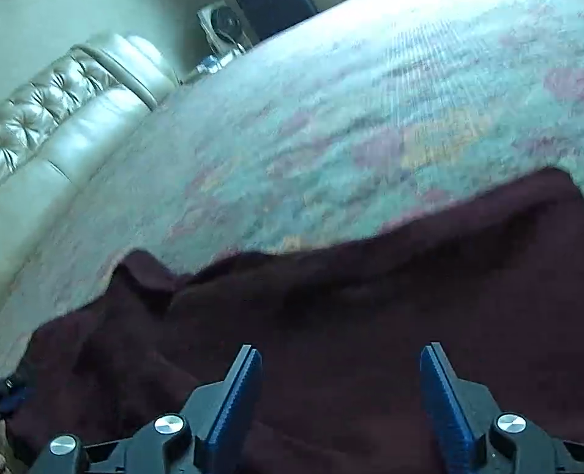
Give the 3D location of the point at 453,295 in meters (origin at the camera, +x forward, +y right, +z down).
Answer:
(0.142, 0.066, 0.024)

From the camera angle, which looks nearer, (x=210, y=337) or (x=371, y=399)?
(x=371, y=399)

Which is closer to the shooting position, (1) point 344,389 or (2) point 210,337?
(1) point 344,389

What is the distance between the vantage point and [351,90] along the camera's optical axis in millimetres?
429

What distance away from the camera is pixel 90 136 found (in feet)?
4.408

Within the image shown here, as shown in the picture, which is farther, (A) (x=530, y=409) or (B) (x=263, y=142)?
(B) (x=263, y=142)

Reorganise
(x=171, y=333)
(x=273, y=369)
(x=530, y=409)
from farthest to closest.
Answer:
(x=171, y=333) → (x=273, y=369) → (x=530, y=409)

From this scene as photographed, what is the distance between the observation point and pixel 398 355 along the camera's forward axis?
0.455 feet

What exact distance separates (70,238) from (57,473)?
0.942m

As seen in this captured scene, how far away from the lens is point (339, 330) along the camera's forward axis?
0.533ft

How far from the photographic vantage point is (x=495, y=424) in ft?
0.212

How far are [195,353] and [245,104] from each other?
1.885 feet

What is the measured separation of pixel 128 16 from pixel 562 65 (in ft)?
7.824

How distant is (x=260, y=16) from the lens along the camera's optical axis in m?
2.527

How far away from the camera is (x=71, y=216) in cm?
103.4

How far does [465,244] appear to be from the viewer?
0.150 m

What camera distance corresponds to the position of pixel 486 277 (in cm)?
13.7

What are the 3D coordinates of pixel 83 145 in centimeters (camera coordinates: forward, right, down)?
(130.6, -84.2, -36.7)

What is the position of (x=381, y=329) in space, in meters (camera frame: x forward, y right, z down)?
(0.152, 0.037, 0.039)

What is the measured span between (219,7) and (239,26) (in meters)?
0.220

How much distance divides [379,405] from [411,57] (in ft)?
1.378

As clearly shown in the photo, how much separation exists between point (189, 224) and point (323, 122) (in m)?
0.183

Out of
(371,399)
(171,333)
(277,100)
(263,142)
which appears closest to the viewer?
(371,399)
